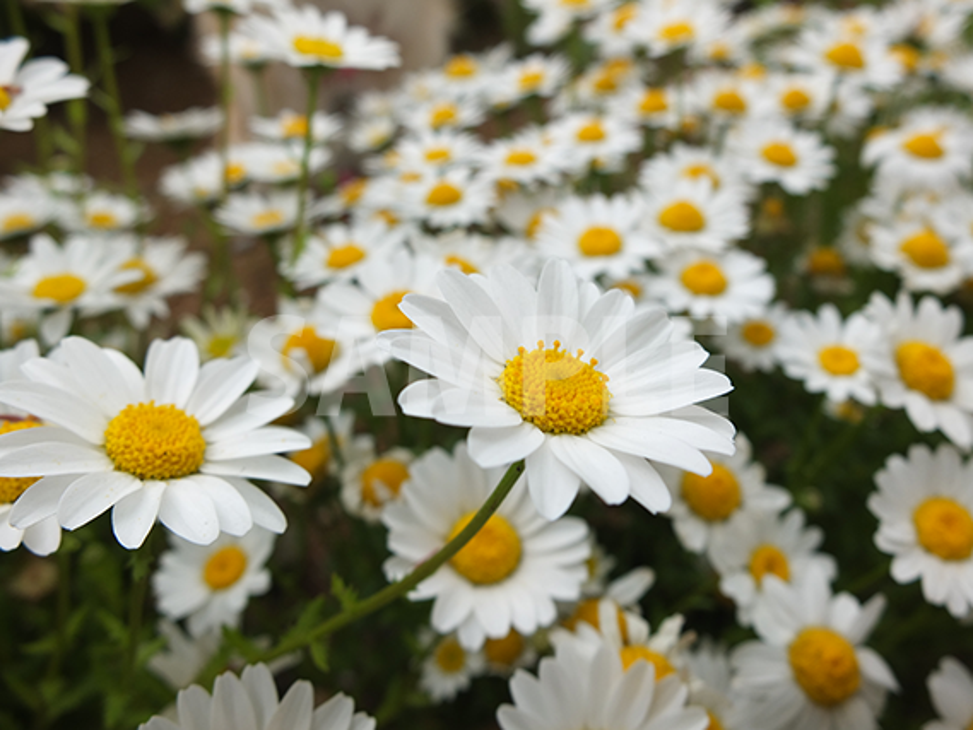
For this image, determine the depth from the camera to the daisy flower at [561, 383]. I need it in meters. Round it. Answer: 0.11 m
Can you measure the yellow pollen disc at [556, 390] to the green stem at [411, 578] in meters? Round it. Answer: 0.03 m
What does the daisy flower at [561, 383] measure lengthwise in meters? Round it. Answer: 0.04 m
